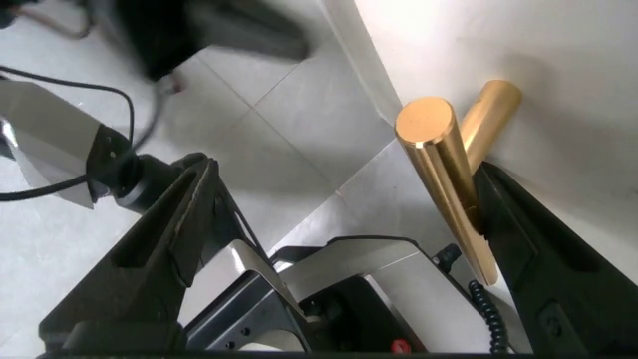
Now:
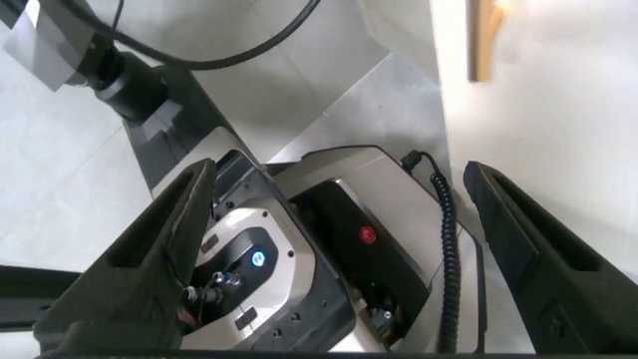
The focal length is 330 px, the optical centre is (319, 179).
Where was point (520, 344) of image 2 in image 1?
out of view
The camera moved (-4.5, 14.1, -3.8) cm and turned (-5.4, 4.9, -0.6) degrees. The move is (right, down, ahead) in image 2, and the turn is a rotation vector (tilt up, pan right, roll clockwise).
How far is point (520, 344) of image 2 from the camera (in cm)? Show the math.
In image 1: out of view, so can't triangulate
Depth ≈ 58.1 cm
